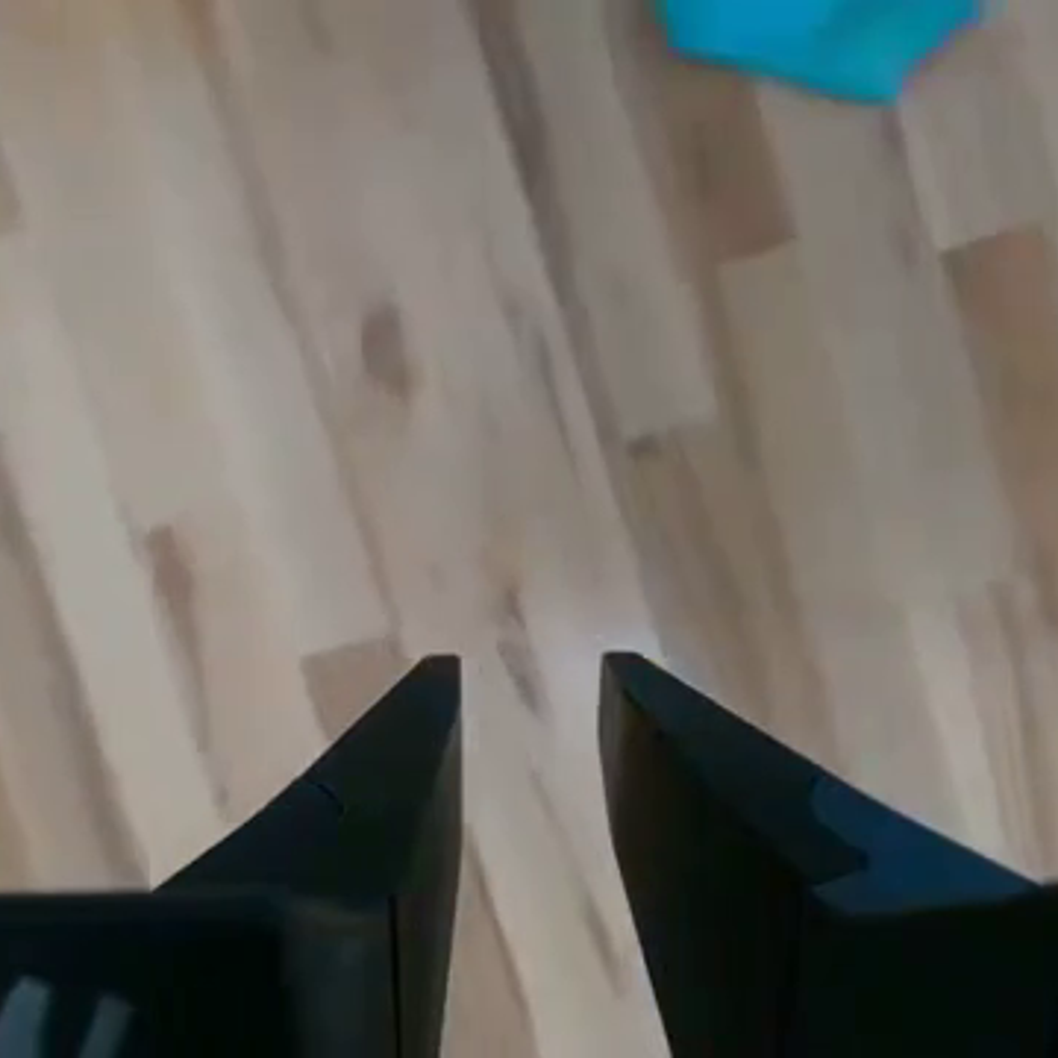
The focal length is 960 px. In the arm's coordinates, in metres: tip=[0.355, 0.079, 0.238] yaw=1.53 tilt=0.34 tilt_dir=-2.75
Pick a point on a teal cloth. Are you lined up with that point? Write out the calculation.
Teal cloth: at (839, 45)
Spot straight below the gripper: (577, 549)
Gap right in the image: about 0.086 m
Gap up in the image: about 0.172 m
Image right, in the arm's axes = (cos(yaw), sin(yaw)) = (cos(1.53), sin(1.53)) = (0.041, 0.999)
Image up, in the arm's axes = (-sin(yaw), cos(yaw)) = (-0.999, 0.041)
Move = gap right * image right + gap up * image up = 0.086 * (0.041, 0.999) + 0.172 * (-0.999, 0.041) = (-0.168, 0.093) m
Goal = tip + move = (0.355, 0.079) + (-0.168, 0.093) = (0.187, 0.172) m
Distance to move = sqrt((-0.168)^2 + 0.093^2) = 0.192 m
Lined up (within 0.02 m)? 0.192 >= 0.02, so no
